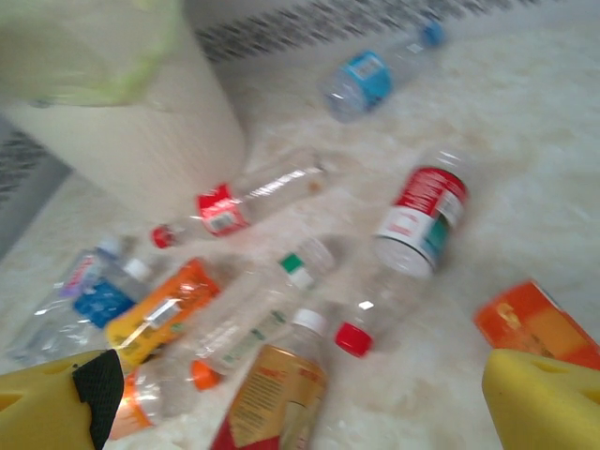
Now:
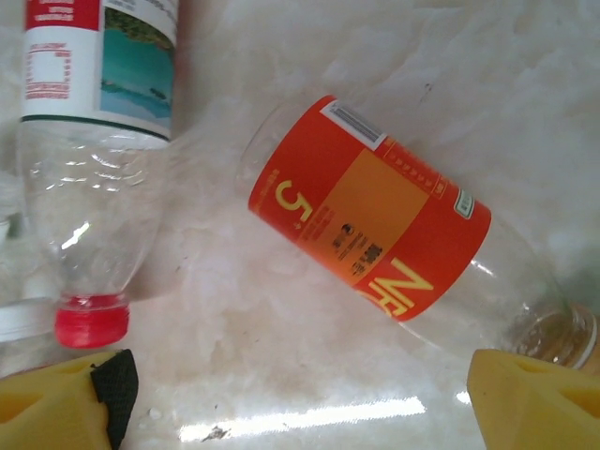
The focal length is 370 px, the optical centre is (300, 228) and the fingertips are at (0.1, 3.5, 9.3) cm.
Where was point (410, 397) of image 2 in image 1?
out of view
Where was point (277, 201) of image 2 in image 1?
[500, 315]
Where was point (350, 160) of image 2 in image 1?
[544, 307]
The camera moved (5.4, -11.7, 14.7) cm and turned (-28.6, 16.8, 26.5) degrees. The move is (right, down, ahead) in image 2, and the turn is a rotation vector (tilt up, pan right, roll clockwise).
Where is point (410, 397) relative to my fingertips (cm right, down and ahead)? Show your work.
Match in image 1: out of view, so can't triangulate
Estimated depth ≈ 18.2 cm
Right of the camera = (x - centre x) × depth / focal length = (410 - 300) × 18.2 / 370 = 5.4 cm
Down from the camera = (y - centre y) × depth / focal length = (397 - 228) × 18.2 / 370 = 8.3 cm
Offset = (right, down, depth) - fingertips = (5.4, 8.3, 18.2) - (0.1, 3.5, 9.3) = (5.3, 4.8, 8.9) cm
Between the fingers? no
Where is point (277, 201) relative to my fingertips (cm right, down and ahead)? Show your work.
Match in image 1: (500, 315)
Lens distortion: small
With the camera's turn undone = (500, 315) rotated by (28.6, -16.8, -26.5) degrees = (360, 61)
Shift in y = 61 - 201 = -140 px
Pixels from centre = 61 - 228 = -167 px
Depth = (focal length × move down - pixels from centre × move ahead) / shift = (370 × (-11.7) - (-167) × 14.7) / (-140) = (-4329 - (-2454.9)) / (-140) = -1874.1 / (-140) = 13.4 cm
Right of the camera = (x - centre x) × depth / focal length = (277 - 300) × 13.4 / 370 = -0.8 cm
Down from the camera = (y - centre y) × depth / focal length = (201 - 228) × 13.4 / 370 = -1.0 cm
Offset = (right, down, depth) - fingertips = (-0.8, -1.0, 13.4) - (0.1, 3.5, 9.3) = (-0.9, -4.5, 4.1) cm
Between the fingers? no
